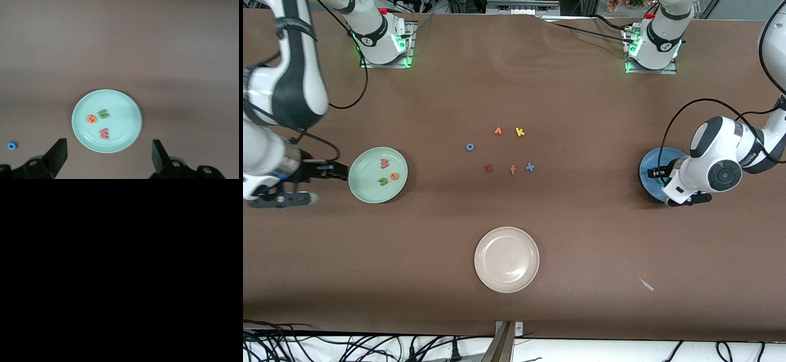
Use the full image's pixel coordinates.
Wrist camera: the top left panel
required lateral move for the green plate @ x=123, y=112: right
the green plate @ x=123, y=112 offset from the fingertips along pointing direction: 26.4cm
